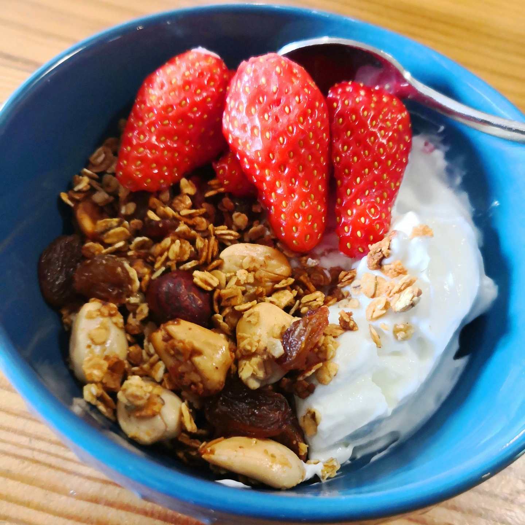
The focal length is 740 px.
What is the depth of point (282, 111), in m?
0.140
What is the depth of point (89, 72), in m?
0.145
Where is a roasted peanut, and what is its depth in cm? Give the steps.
Position in the image: (256, 460)
Edge pixels: (202, 446), (304, 473)
Size in the image = sqrt((304 - 202)**2 + (473 - 446)**2) = 106 px
Physical size ~ 1.8 cm
Depth = focal length * physical size / size in the image = 740 * 1.8 / 106 = 12.6 cm
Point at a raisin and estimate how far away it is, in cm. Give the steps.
Position in the image: (253, 415)
Edge pixels: (209, 400), (300, 431)
Size in the image = sqrt((300 - 209)**2 + (431 - 400)**2) = 96 px
Physical size ~ 1.7 cm
Depth = focal length * physical size / size in the image = 740 * 1.7 / 96 = 13.1 cm
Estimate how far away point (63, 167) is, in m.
0.146
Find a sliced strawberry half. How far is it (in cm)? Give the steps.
Position in the image: (282, 144)
Edge pixels: (260, 56), (307, 250)
Size in the image = sqrt((307 - 260)**2 + (250 - 56)**2) = 200 px
Physical size ~ 3.9 cm
Depth = focal length * physical size / size in the image = 740 * 3.9 / 200 = 14.4 cm
